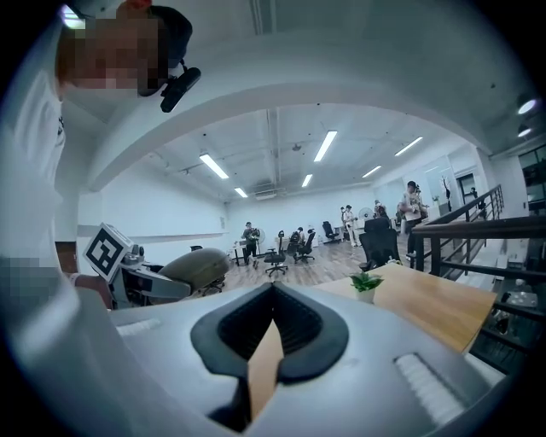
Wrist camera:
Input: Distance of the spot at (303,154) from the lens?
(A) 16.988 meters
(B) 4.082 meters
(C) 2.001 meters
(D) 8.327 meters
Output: (B)
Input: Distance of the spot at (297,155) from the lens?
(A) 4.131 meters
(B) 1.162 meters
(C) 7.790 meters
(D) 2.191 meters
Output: (A)
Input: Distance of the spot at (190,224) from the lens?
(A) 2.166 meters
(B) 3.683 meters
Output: (B)
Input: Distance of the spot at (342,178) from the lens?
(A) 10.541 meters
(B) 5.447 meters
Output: (B)
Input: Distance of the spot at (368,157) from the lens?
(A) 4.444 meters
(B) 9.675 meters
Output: (A)
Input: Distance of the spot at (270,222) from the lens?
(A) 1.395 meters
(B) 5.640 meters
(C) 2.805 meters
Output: (B)
